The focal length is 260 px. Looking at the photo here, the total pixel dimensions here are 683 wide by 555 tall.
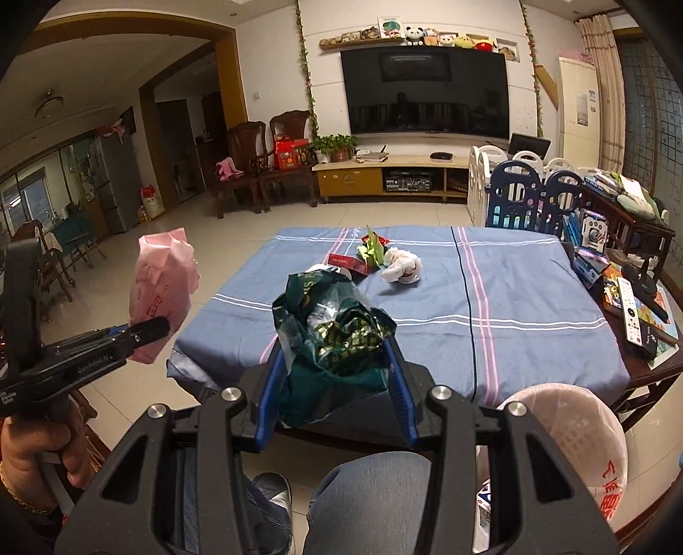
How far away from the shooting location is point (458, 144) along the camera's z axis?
7.335 feet

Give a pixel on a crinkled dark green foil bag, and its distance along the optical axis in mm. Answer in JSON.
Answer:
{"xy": [337, 337], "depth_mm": 105}

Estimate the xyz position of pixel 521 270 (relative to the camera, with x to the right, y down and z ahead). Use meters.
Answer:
(0.421, -0.017, 0.504)

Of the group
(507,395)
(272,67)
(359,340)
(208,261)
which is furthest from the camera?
(272,67)

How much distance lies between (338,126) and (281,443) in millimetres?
2793

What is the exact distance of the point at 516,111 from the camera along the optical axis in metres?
1.827

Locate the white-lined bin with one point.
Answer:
(572, 431)

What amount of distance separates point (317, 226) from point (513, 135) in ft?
7.082

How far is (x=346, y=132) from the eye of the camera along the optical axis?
250.9 centimetres

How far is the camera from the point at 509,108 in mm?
1832

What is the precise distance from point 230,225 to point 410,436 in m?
2.771

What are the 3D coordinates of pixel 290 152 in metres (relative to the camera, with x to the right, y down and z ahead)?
(-0.473, -1.221, 2.333)

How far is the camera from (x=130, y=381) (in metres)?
0.944

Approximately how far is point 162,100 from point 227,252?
4019 millimetres

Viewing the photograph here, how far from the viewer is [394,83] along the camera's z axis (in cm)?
205.4

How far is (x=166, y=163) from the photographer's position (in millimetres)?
3585

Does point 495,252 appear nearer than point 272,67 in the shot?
Yes

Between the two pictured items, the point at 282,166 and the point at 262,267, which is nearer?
the point at 262,267

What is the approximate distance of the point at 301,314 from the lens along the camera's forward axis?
0.119 meters
